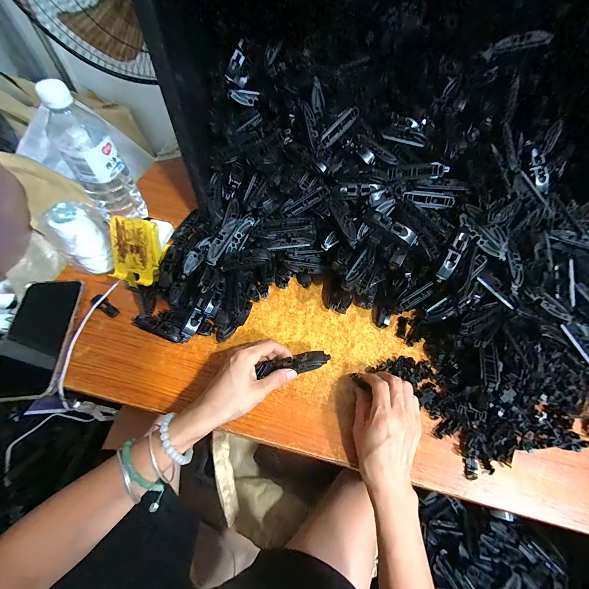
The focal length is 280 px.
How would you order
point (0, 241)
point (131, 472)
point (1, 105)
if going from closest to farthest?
point (131, 472)
point (0, 241)
point (1, 105)

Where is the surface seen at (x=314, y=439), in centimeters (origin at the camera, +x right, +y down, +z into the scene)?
(2.5, 17.6, 34.2)

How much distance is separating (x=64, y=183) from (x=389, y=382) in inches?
28.59

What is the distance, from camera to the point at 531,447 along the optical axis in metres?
0.336

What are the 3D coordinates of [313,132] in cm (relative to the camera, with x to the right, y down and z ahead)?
(2.8, -23.5, 40.8)

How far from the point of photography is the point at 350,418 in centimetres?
35.3

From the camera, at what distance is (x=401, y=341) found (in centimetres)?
41.4

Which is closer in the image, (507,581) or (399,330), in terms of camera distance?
(399,330)

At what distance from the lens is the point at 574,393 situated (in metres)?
0.366

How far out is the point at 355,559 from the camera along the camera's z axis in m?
0.393

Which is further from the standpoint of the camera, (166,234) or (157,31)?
(166,234)

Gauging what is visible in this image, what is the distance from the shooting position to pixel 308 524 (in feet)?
1.496

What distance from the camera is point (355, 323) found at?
426 mm

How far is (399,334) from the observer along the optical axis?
42.0 cm

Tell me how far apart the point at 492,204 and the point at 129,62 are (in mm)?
697

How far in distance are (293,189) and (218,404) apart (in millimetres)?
300

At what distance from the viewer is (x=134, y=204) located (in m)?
0.476

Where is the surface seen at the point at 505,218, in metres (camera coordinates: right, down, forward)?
(0.287, -0.103, 0.382)

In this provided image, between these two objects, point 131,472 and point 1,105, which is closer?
point 131,472

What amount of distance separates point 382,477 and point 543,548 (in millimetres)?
575

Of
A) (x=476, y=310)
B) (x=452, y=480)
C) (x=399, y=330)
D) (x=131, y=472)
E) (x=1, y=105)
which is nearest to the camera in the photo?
(x=131, y=472)

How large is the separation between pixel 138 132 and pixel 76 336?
3.614 feet

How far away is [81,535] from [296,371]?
0.252 metres
